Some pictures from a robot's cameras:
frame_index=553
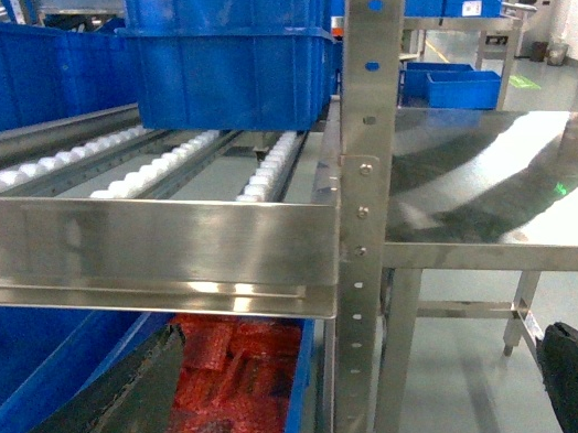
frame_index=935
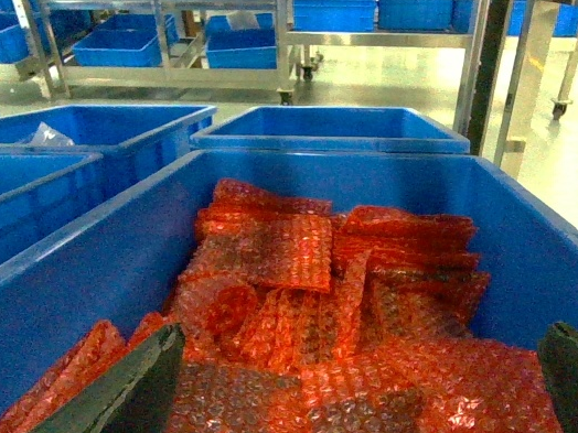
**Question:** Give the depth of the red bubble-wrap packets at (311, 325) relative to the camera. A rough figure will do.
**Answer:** 13 in.

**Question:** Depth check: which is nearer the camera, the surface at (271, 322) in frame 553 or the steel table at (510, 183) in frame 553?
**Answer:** The steel table at (510, 183) in frame 553.

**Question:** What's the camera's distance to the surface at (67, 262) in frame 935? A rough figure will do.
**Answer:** 11 in.

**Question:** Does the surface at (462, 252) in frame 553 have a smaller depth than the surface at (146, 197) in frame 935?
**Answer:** No.

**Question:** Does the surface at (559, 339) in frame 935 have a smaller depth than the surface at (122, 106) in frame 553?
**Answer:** Yes.

